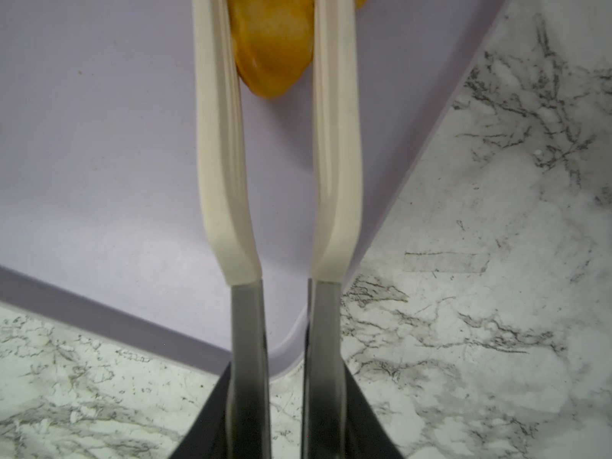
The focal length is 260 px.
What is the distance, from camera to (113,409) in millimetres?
154

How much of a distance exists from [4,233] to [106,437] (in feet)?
0.430

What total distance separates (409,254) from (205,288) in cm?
12.0

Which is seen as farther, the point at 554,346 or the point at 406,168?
the point at 554,346

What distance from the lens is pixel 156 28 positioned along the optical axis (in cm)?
10.2

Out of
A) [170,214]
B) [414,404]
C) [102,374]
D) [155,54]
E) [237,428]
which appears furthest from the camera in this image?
[414,404]

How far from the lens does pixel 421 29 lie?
0.122 m

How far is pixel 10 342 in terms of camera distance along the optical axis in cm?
13.1

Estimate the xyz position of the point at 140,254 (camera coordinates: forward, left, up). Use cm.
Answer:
(12.8, 8.6, -1.2)

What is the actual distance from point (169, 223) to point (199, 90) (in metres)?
0.080

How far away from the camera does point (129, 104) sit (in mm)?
108

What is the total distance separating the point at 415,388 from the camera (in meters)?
0.193

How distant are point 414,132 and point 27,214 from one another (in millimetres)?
192

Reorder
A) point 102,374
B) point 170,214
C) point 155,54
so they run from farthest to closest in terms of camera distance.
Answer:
point 102,374 > point 170,214 > point 155,54

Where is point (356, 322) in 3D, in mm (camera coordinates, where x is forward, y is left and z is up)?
(167, -31, -55)

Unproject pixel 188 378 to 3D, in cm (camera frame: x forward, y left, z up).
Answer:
(15.8, 7.3, -8.6)

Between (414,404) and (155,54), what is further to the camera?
(414,404)

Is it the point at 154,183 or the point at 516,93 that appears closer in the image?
the point at 154,183

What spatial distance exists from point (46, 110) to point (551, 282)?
30.1 centimetres

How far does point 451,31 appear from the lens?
0.125 meters

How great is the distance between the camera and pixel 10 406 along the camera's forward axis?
142 millimetres

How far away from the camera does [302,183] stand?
132 millimetres

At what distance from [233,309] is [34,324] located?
143 mm
